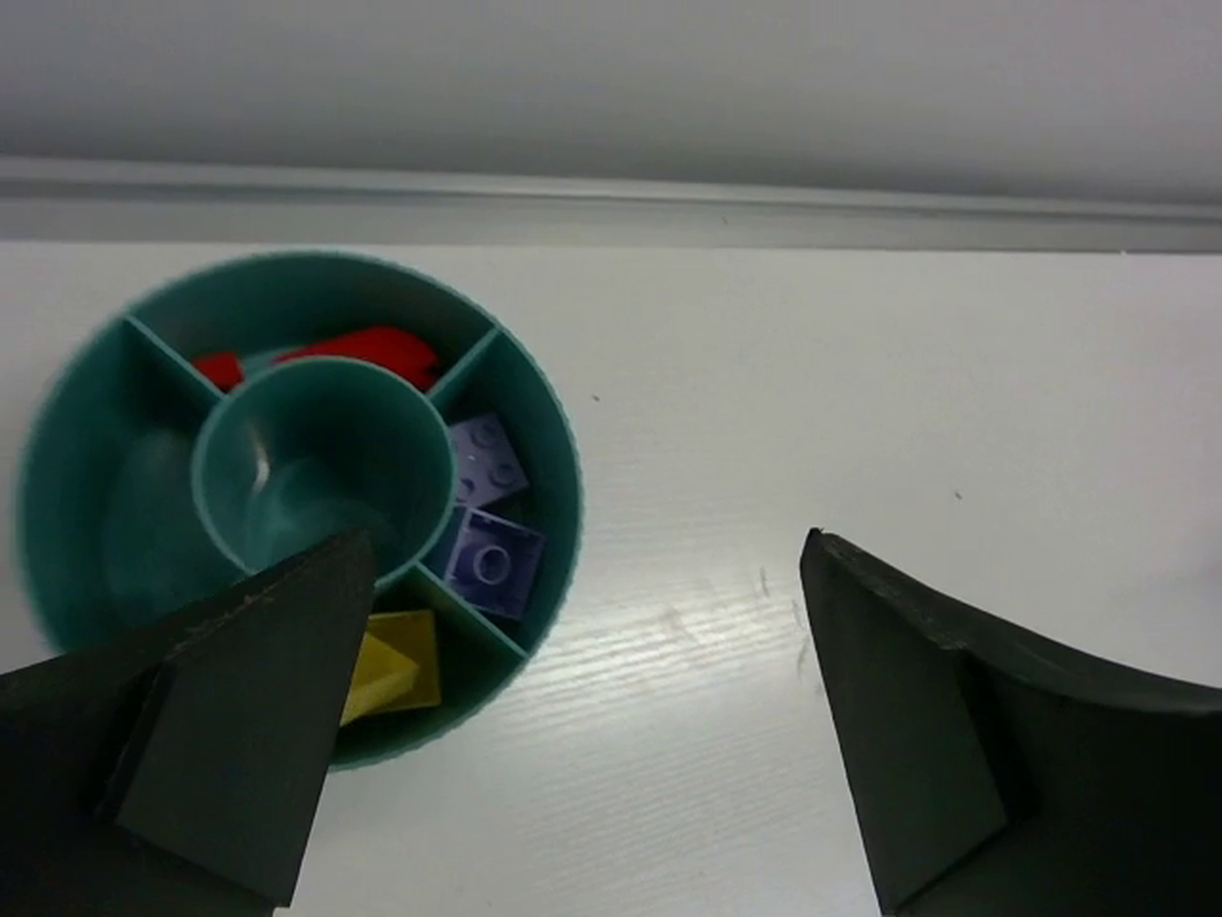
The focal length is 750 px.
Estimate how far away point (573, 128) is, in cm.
38.2
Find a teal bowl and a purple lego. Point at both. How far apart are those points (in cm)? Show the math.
Teal bowl: pixel (142, 520), depth ≈ 25.5 cm
Purple lego: pixel (489, 469), depth ≈ 27.3 cm
Difference across the image ≈ 11.8 cm
Depth difference = 27.3 − 25.5 = 1.8 cm
Distance = √(difference across the image² + depth difference²) = √(11.8² + 1.8²) = 11.9 cm
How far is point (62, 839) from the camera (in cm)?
6.7
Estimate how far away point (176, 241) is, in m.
0.314
